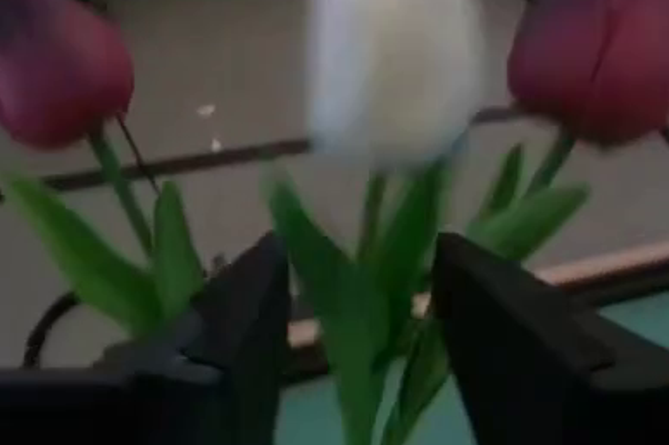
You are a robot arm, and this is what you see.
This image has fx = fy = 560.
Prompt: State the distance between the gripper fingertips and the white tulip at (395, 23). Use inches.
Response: 1.9 inches

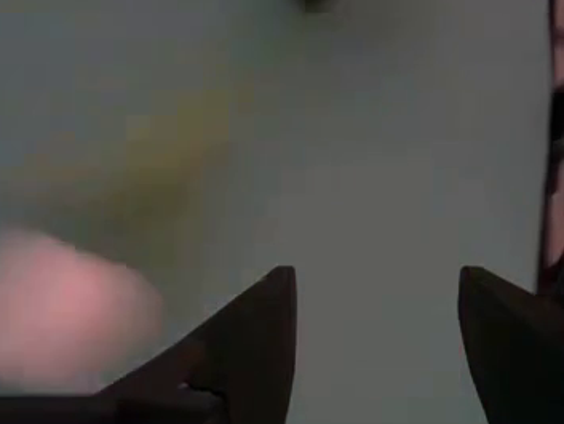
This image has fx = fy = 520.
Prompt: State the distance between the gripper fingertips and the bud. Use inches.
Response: 5.8 inches

